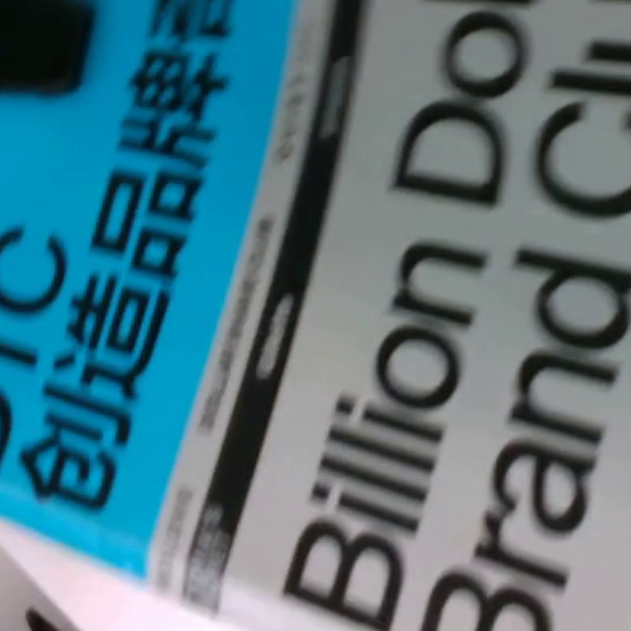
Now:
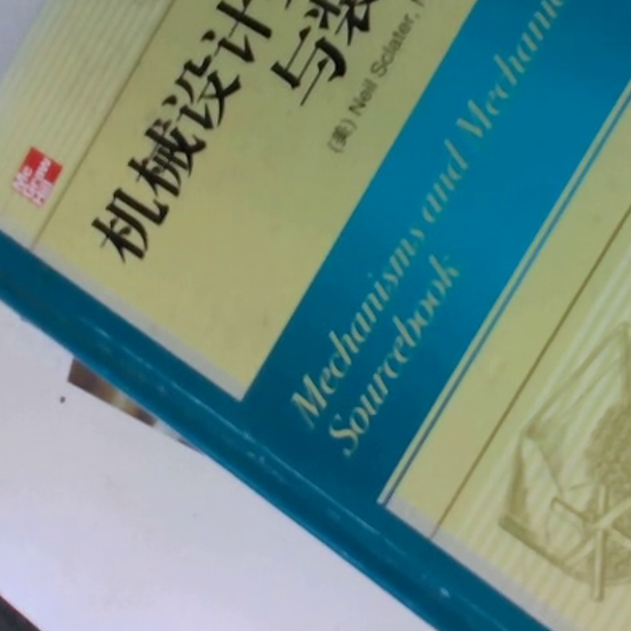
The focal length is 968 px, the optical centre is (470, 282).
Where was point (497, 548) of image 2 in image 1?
out of view
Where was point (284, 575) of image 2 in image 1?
out of view
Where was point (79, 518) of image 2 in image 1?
out of view
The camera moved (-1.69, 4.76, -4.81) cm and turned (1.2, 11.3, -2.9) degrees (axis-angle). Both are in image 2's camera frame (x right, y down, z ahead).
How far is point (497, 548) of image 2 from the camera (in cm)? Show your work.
Match in image 1: out of view, so can't triangulate
Estimated depth ~ 21.9 cm
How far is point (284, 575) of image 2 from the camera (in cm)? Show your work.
Match in image 1: out of view, so can't triangulate
Estimated depth ~ 34.5 cm
